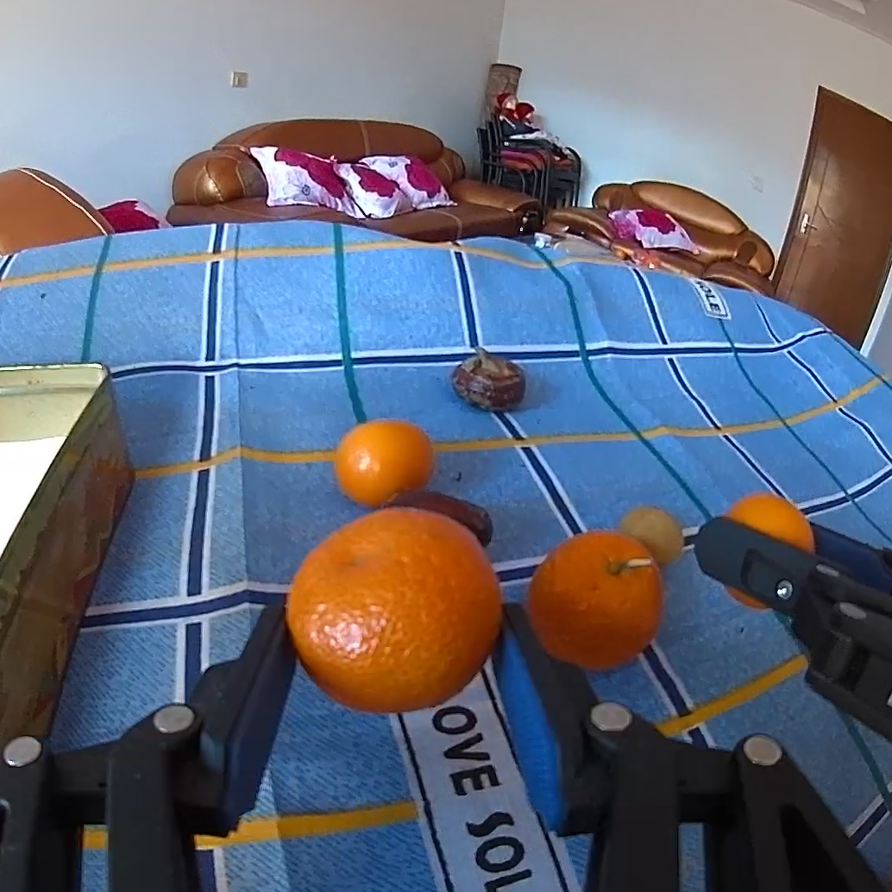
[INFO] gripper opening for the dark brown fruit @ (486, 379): 40 mm
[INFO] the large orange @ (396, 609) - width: 44 mm
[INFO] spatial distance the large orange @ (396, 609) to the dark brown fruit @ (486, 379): 198 mm
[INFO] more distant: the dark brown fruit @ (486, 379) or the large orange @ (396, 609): The dark brown fruit
